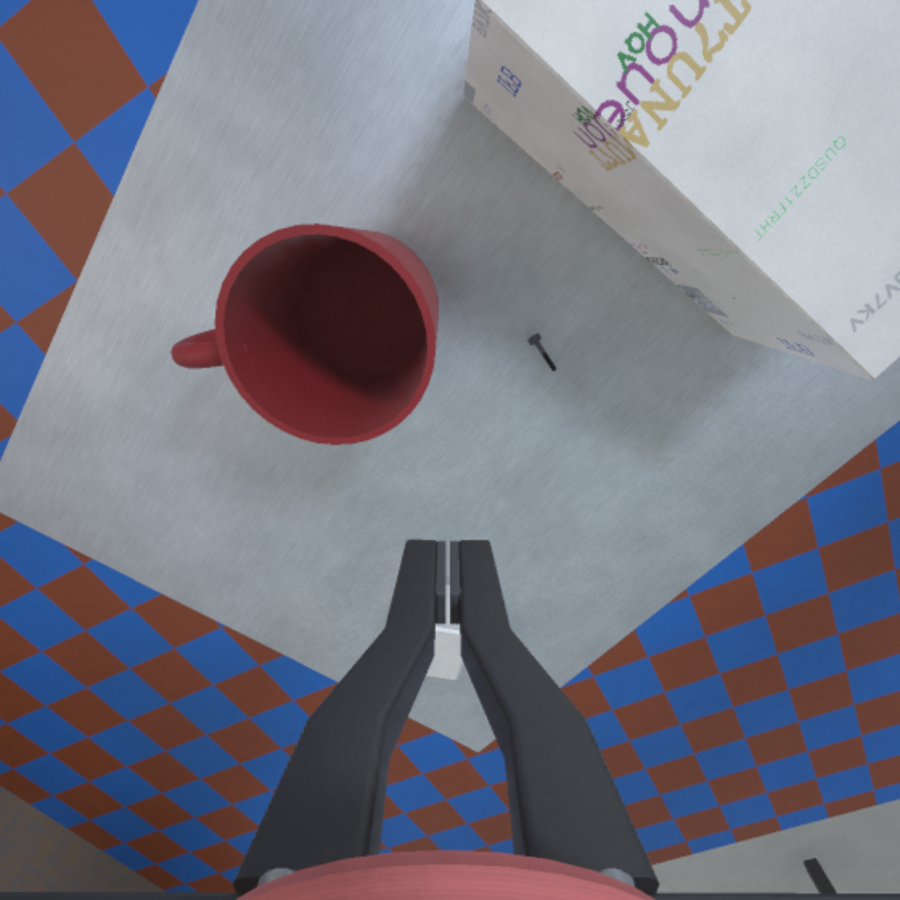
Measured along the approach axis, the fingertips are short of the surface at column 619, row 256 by 15.6 centimeters.
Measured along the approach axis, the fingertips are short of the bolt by 15.0 centimeters.
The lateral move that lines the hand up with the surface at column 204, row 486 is 15.5 centimeters left.
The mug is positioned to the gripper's left.
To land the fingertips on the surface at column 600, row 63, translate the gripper 4.3 centimeters right, 12.3 centimeters up and 6.4 centimeters forward.
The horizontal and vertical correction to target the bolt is 5.1 centimeters right and 2.1 centimeters up.
